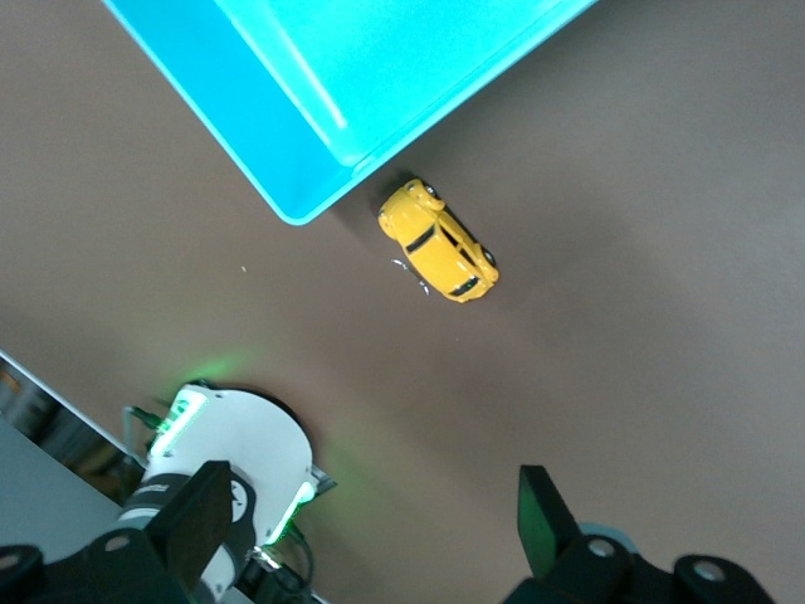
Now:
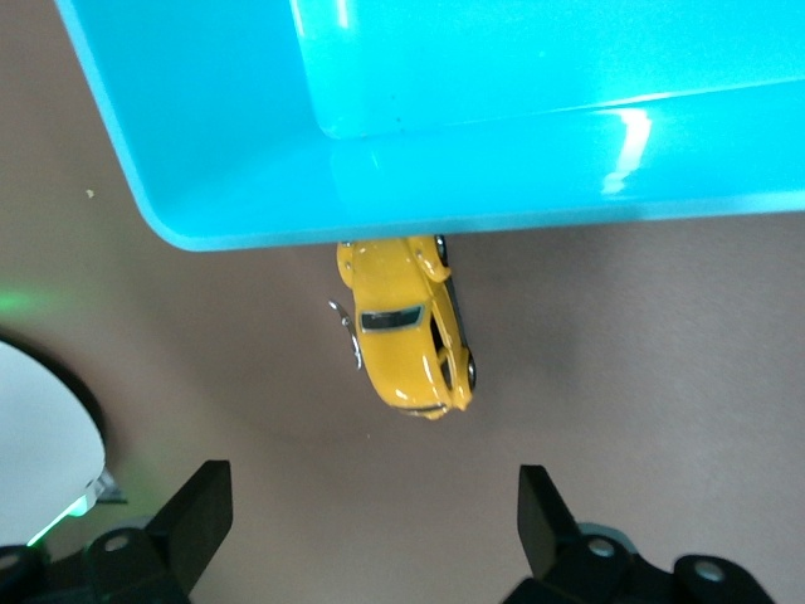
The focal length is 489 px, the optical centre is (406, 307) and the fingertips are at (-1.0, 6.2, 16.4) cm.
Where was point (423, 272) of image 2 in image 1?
[426, 207]
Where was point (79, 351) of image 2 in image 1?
[276, 380]
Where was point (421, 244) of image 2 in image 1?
[417, 192]
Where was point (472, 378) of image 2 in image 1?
[491, 260]
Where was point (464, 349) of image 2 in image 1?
[476, 244]
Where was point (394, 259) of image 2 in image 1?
[408, 209]
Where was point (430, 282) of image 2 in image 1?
[433, 211]
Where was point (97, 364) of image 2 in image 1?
[288, 384]
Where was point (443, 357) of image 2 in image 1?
[460, 247]
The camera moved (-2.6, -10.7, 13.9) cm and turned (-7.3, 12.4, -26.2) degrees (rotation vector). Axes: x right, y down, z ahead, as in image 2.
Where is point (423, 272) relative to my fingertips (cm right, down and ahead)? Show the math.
Same point in image 1: (426, 207)
Lens distortion: small
Corrected for the turn = (426, 207) rotated by (7.3, -12.4, 26.2) degrees = (380, 137)
Shift in y = 137 - 272 = -135 px
Pixels from centre = 137 - 307 = -170 px
Depth = (focal length * move down - pixels from centre * move ahead) / shift = (489 * (-10.7) - (-170) * 13.9) / (-135) = (-5232.3 - (-2363)) / (-135) = -2869.3 / (-135) = 21.3 cm
Right of the camera = (x - centre x) * depth / focal length = (423 - 406) * 21.3 / 489 = 0.7 cm
Down from the camera = (y - centre y) * depth / focal length = (272 - 307) * 21.3 / 489 = -1.5 cm
Offset = (right, down, depth) - fingertips = (0.7, -1.5, 21.3) - (-1.0, 6.2, 16.4) = (1.7, -7.7, 4.9) cm
Would the fingertips close on that exact spot? no
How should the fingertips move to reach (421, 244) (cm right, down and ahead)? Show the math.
Same point in image 1: (417, 192)
Lens distortion: small
Corrected for the turn = (417, 192) rotated by (7.3, -12.4, 26.2) degrees = (379, 118)
Shift in y = 118 - 244 = -126 px
Pixels from centre = 118 - 307 = -189 px
Depth = (focal length * move down - pixels from centre * move ahead) / shift = (489 * (-10.7) - (-189) * 13.9) / (-126) = (-5232.3 - (-2627.1)) / (-126) = -2605.2 / (-126) = 20.7 cm
Right of the camera = (x - centre x) * depth / focal length = (421 - 406) * 20.7 / 489 = 0.6 cm
Down from the camera = (y - centre y) * depth / focal length = (244 - 307) * 20.7 / 489 = -2.7 cm
Offset = (right, down, depth) - fingertips = (0.6, -2.7, 20.7) - (-1.0, 6.2, 16.4) = (1.6, -8.9, 4.3) cm
Would the fingertips close on that exact spot? no
